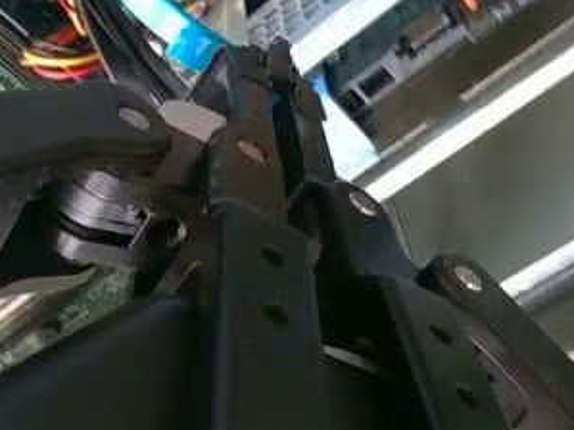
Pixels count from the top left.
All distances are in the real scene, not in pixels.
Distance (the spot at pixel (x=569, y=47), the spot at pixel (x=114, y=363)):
14.5 cm
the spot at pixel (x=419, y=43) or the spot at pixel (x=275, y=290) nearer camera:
the spot at pixel (x=275, y=290)
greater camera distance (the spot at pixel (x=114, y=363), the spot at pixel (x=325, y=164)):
the spot at pixel (x=325, y=164)
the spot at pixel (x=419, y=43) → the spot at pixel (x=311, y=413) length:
12.4 cm
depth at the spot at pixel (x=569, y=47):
18.1 cm
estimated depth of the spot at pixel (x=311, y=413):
7.3 cm
